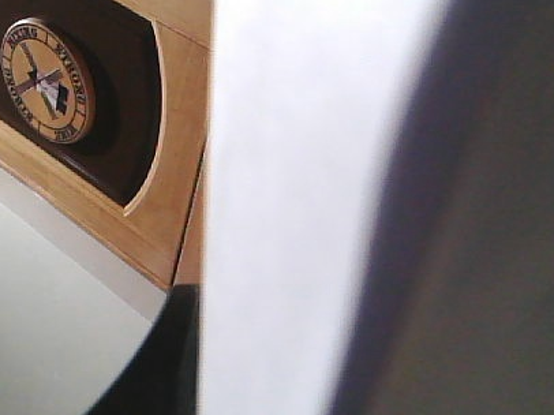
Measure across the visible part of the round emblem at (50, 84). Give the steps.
Real size ≈ 16.9 cm
Opposite edges: (16, 22), (80, 138)
Size in pixels = √((80 - 16)² + (138 - 22)²) = 132 px
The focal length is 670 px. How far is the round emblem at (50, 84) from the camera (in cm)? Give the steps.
Depth = focal length · real size / size in pixels = 670 · 16.9 / 132 = 85.8 cm
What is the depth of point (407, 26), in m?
0.04
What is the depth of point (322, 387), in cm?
9.0
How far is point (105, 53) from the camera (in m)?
0.79
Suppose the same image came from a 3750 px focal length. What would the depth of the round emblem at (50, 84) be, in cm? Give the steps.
Depth = focal length · real size / size in pixels = 3750 · 16.9 / 132 = 480.1 cm
